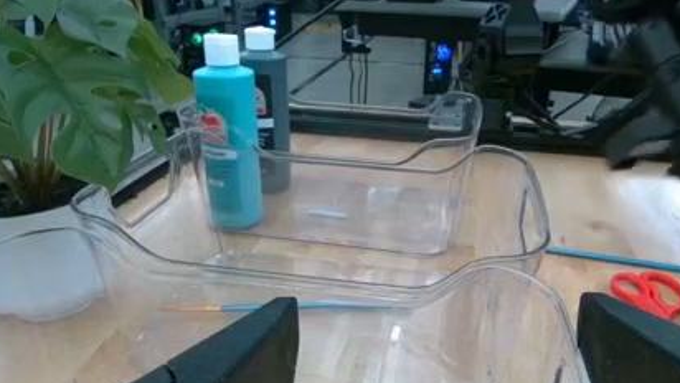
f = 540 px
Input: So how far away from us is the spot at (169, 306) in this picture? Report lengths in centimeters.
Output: 31.6
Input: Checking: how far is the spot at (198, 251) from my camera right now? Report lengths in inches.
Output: 17.6
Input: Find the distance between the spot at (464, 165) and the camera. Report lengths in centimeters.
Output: 43.5
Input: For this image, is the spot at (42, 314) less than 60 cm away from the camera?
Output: yes
